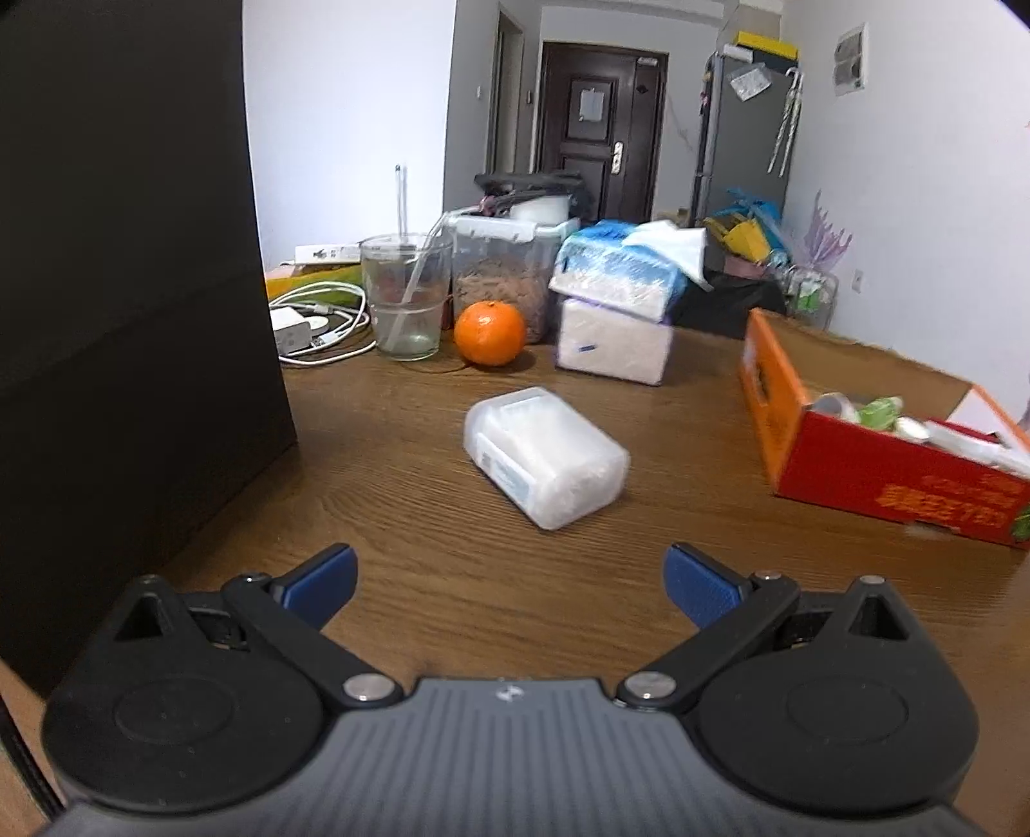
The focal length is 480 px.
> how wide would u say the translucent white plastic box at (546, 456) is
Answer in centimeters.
About 9.6 cm.
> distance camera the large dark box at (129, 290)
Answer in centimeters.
About 16.6 cm.
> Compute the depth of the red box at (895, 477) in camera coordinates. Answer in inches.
About 10.2 in.
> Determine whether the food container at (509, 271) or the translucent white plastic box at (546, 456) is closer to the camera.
The translucent white plastic box.
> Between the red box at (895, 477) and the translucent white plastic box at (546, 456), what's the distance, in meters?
About 0.253 m.
